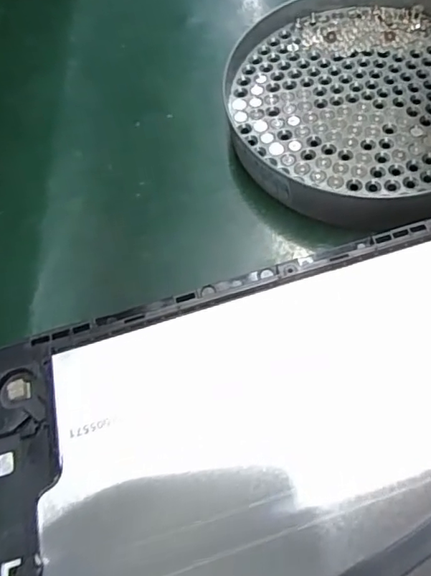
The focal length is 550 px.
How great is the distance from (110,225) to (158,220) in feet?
0.06

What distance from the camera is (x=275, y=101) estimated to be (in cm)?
20.9

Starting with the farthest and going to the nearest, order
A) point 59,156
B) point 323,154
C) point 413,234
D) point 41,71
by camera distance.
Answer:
1. point 41,71
2. point 59,156
3. point 323,154
4. point 413,234

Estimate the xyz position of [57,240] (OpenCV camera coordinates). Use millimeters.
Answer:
(-58, -19, 207)

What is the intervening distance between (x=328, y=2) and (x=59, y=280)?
16.4 centimetres

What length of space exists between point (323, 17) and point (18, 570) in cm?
22.3

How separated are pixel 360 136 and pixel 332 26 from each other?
0.07 m

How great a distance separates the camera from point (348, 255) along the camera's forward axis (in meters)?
0.16

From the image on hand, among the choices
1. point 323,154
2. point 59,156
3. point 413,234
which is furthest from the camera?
point 59,156

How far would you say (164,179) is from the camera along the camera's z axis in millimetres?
216

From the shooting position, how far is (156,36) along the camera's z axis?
0.25m

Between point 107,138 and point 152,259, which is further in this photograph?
point 107,138

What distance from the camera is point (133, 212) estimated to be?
211mm

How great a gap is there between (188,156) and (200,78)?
4.3 cm

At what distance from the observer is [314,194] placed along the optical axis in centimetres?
17.8

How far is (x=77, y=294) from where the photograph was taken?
0.20 m

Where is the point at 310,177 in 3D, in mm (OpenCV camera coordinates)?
(35, -40, 192)

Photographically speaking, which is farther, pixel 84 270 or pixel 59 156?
pixel 59 156

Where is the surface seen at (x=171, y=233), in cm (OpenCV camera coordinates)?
(-1.6, -2.1, 20.5)

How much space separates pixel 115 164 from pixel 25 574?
0.14m

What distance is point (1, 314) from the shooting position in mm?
195

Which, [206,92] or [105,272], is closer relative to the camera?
[105,272]

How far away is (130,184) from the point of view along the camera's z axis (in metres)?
0.22
